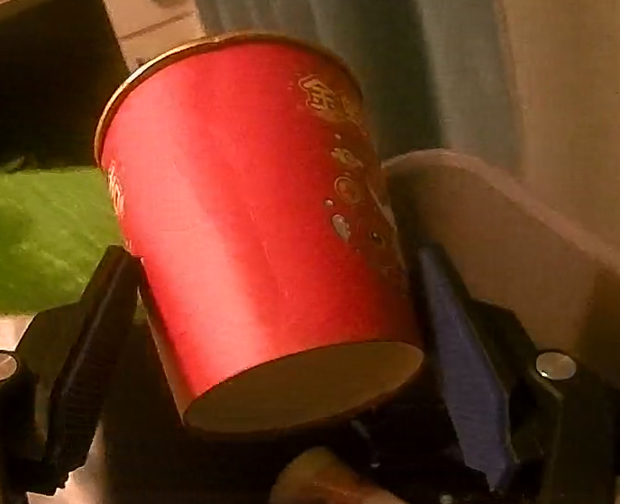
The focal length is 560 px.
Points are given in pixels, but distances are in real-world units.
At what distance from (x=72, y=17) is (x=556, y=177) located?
131.0cm

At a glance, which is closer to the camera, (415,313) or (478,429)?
(478,429)

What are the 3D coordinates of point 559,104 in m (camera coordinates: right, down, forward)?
(0.153, -0.082, 0.306)

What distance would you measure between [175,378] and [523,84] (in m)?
0.31

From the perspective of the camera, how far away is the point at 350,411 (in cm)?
12.8

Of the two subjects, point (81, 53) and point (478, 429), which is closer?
point (478, 429)

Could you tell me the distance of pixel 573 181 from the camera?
326 mm

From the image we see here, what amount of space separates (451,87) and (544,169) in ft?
0.55

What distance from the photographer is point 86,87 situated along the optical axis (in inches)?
55.35

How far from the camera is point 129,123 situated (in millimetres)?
119

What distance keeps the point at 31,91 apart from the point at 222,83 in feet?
5.09

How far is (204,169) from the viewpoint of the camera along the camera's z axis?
0.11 m

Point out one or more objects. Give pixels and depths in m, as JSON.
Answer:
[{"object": "trash bin", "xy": [565, 255], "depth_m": 0.226}, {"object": "red cup", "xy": [268, 237], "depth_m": 0.101}]

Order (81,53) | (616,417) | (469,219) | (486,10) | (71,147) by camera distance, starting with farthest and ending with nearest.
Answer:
(71,147), (81,53), (486,10), (469,219), (616,417)

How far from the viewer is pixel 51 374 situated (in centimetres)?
7.6

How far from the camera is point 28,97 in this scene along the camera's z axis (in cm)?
140.4

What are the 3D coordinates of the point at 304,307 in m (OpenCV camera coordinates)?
(-0.001, 0.010, 0.096)

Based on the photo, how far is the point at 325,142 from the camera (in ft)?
0.37
